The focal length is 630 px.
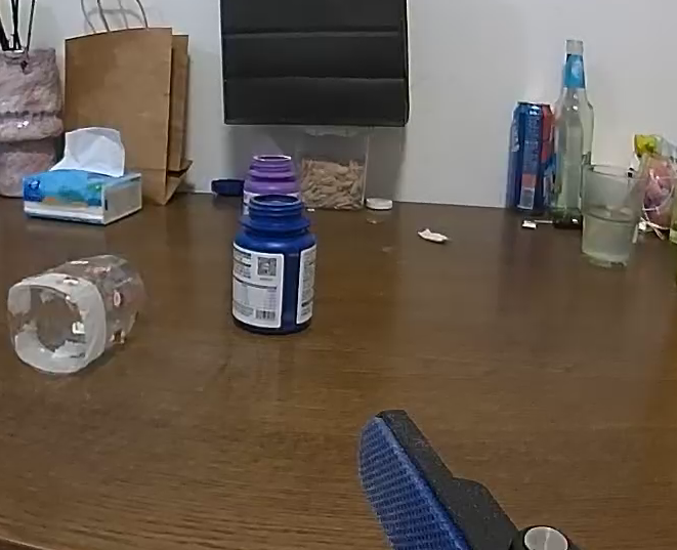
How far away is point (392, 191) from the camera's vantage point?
98.9cm

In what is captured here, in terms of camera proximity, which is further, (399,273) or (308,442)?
(399,273)

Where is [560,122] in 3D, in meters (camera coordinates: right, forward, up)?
(0.354, 0.912, 0.221)

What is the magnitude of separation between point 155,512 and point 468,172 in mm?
809

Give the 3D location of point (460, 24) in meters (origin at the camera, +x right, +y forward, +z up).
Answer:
(0.206, 0.905, 0.372)

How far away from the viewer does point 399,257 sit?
2.273ft

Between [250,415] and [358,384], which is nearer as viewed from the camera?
[250,415]

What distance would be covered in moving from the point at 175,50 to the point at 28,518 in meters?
0.768

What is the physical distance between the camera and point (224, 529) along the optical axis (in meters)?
0.269

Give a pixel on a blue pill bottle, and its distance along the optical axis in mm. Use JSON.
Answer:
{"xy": [272, 264], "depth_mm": 458}

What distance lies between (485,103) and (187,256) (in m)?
0.548

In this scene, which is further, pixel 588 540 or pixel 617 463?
pixel 617 463

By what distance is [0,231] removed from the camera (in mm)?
696

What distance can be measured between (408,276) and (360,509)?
36.6cm

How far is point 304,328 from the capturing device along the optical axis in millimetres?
494

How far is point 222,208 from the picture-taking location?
87.5 cm

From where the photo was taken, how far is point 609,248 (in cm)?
69.9

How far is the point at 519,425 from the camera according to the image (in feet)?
1.233
